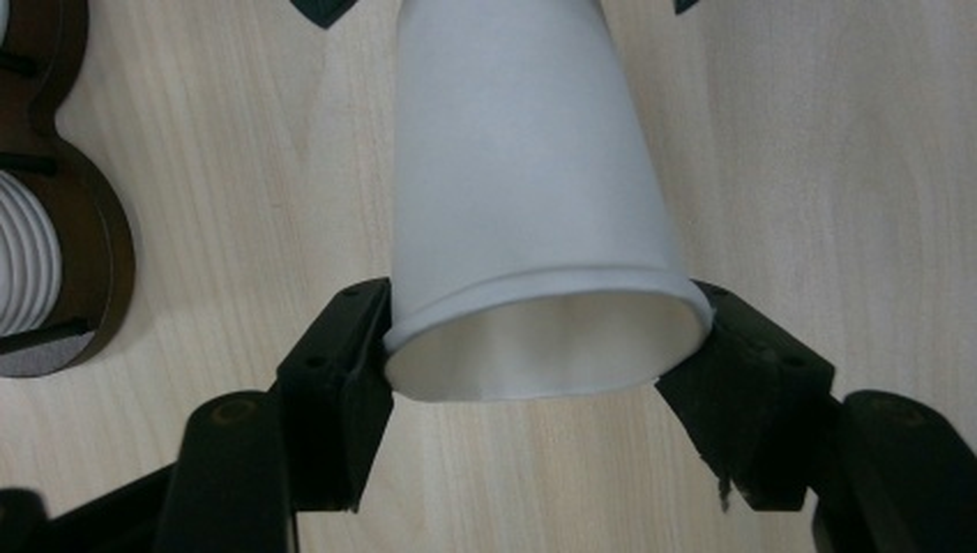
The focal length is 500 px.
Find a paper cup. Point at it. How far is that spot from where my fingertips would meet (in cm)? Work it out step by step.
Where the fingertips would meet: at (530, 310), depth ≈ 11.4 cm
Paper cup: at (526, 293), depth ≈ 6.1 cm
Ahead = object depth − fingertip depth = 6.1 − 11.4 = -5.3 cm
Right of the fingertips ≈ -0.5 cm
Down from the fingertips ≈ -0.5 cm
Total distance = √(ahead² + right² + down²) = √((-5.3)² + (-0.5)² + (-0.5)²) = 5.3 cm
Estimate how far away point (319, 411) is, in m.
0.067
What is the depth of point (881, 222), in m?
0.169
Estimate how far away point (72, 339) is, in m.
0.205
